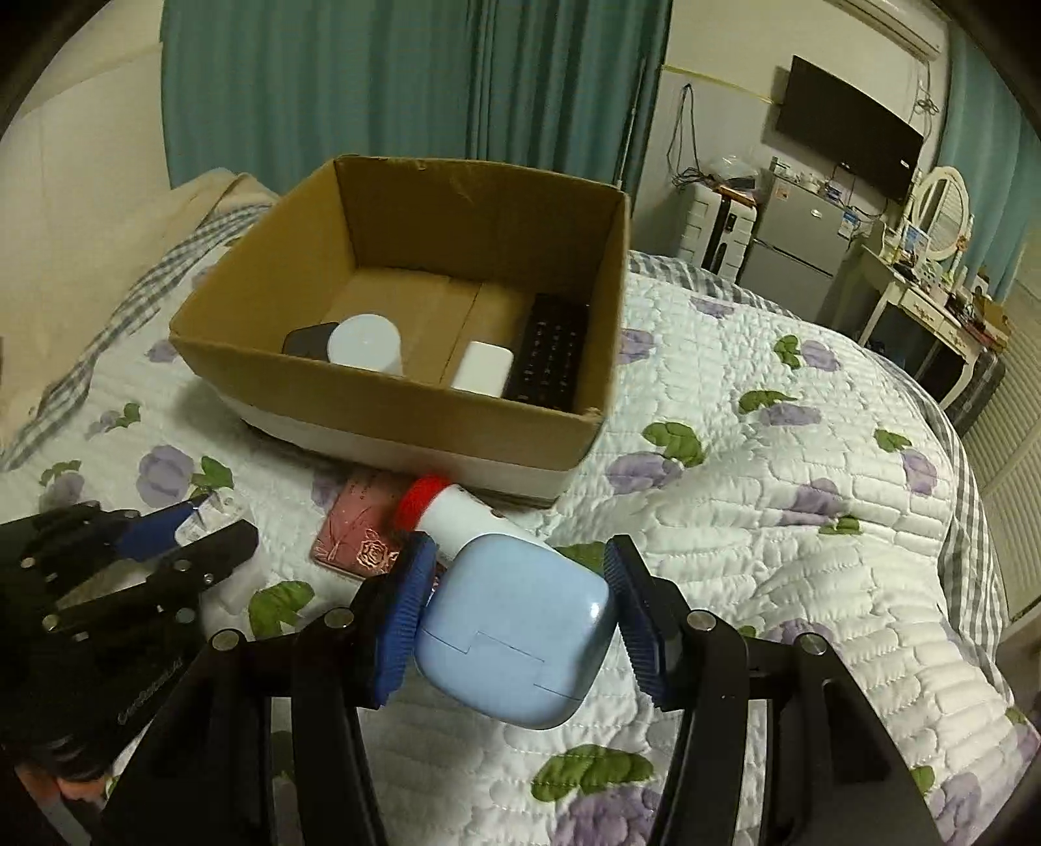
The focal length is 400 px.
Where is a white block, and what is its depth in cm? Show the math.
Location: (482, 368)
Edge pixels: (460, 362), (508, 376)
Size in the image = √((508 - 460)² + (376 - 362)²) = 50 px
Real size ≈ 2.7 cm
Distance = focal length × real size / size in the image = 400 × 2.7 / 50 = 21.6 cm
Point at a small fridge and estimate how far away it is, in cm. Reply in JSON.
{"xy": [800, 234], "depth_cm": 113.8}
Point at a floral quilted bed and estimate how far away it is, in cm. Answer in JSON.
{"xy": [781, 522], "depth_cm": 18.6}
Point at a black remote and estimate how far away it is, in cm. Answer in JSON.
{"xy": [548, 355], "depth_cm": 26.2}
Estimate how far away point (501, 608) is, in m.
0.094
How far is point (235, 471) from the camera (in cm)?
20.0
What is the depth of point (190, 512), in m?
0.134
